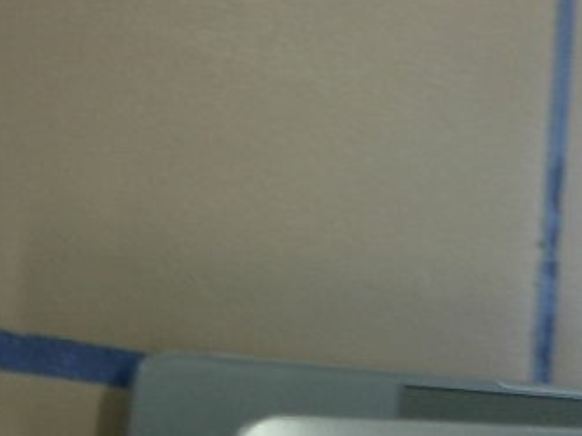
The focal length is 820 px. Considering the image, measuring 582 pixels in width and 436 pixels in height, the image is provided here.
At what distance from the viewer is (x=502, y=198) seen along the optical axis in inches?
11.42

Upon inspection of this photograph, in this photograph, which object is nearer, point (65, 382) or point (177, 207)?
point (65, 382)

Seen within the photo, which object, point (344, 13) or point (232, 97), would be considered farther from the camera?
point (344, 13)

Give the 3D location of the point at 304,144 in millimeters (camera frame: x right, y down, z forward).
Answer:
(4, -22, 249)

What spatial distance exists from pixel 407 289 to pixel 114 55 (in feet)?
0.386

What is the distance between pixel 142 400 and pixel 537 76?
18.8cm

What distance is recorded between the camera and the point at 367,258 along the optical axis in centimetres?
25.7

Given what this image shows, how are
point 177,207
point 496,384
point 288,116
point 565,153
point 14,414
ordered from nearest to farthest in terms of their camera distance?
1. point 14,414
2. point 177,207
3. point 288,116
4. point 496,384
5. point 565,153

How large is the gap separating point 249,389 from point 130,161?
0.230ft

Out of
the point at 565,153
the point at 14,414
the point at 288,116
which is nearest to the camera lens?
the point at 14,414

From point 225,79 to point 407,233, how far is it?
0.078 m

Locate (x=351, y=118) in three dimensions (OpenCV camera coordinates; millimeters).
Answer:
(19, -31, 259)

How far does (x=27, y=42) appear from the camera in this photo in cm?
20.6

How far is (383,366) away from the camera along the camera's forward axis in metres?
0.256

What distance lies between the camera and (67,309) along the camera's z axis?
0.206 metres

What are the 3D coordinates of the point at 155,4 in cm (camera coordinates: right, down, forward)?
(-3.8, -6.0, 22.7)

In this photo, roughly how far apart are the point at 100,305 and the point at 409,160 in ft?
0.374

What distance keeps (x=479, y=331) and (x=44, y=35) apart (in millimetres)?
169

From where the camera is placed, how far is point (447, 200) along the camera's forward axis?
10.90 inches

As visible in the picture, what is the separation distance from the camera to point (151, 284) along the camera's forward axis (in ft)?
0.716

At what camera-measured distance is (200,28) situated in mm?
233

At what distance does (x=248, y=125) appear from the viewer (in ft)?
0.784
